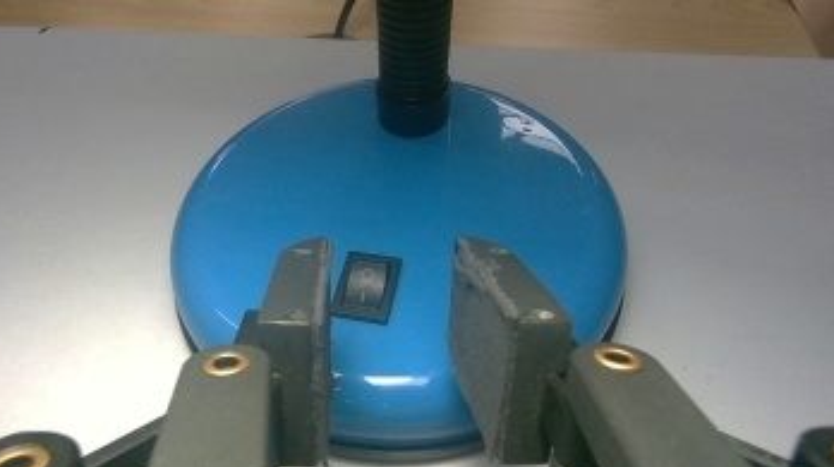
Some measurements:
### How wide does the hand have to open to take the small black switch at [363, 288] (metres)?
0.015

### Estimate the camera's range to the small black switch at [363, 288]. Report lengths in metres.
0.138

